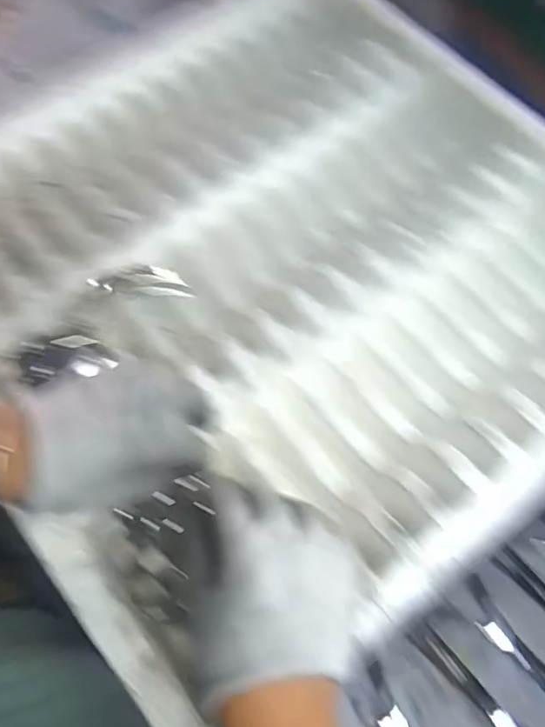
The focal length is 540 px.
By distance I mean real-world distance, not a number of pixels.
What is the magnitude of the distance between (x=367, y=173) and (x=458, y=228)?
0.11m

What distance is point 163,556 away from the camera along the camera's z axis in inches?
14.26

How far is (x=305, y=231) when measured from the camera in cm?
50.1

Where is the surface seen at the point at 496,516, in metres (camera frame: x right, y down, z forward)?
(0.147, 0.104, 0.356)

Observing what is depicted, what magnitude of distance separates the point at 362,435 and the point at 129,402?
183 mm

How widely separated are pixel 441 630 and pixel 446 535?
273 mm

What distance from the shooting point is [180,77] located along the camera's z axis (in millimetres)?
568

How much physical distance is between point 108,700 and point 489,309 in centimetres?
39.5

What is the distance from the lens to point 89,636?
31.3cm

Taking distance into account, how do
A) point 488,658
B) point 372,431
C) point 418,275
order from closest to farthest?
point 372,431, point 418,275, point 488,658

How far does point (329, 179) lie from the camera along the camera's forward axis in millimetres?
522

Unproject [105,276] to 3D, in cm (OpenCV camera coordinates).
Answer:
(-13.7, -6.7, 43.8)

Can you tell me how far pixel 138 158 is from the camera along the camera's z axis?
1.640 feet

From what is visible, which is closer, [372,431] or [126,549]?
[126,549]

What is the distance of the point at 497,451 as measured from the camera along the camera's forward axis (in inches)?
15.11

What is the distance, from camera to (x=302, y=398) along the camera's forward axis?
41.5 centimetres

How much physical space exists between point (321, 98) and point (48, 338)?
0.34 metres

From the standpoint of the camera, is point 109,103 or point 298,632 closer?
point 298,632

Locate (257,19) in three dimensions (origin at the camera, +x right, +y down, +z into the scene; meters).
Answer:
(-0.018, -0.343, 0.578)

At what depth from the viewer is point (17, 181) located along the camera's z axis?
52.4 cm

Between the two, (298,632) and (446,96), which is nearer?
(298,632)

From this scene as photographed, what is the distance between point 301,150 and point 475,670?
0.54 meters

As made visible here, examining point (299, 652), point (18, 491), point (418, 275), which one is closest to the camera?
point (299, 652)
